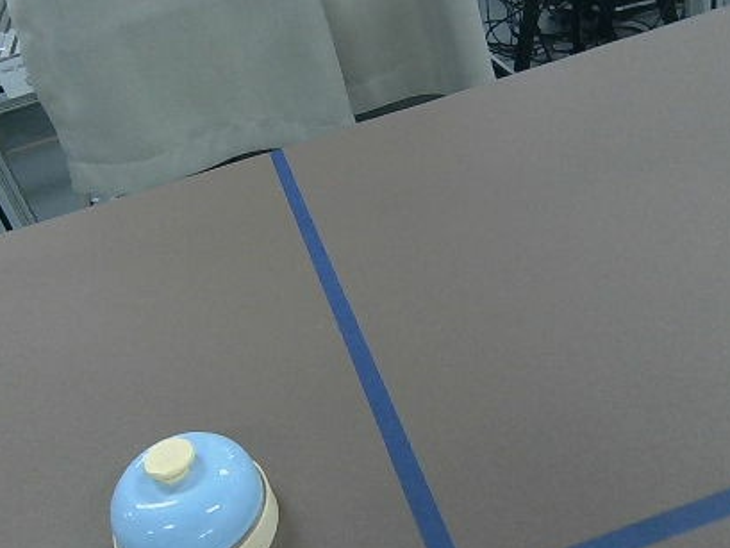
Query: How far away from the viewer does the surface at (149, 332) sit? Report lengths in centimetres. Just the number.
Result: 47.9
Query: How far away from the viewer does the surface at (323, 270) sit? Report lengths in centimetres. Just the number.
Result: 49.3
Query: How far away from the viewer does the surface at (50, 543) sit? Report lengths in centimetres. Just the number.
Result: 36.6
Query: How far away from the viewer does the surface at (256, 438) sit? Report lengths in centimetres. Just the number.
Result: 39.2
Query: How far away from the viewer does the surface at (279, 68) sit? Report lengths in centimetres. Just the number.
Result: 115.3
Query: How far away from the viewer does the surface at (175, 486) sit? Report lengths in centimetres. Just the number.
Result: 32.0
